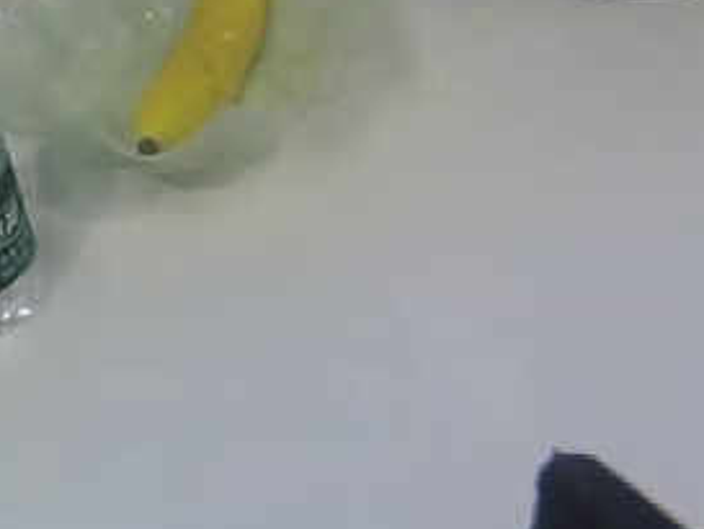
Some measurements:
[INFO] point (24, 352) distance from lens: 54cm
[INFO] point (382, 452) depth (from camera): 49cm
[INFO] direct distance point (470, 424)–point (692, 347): 9cm
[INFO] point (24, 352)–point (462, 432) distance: 19cm
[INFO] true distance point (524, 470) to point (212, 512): 12cm
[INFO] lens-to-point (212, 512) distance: 47cm
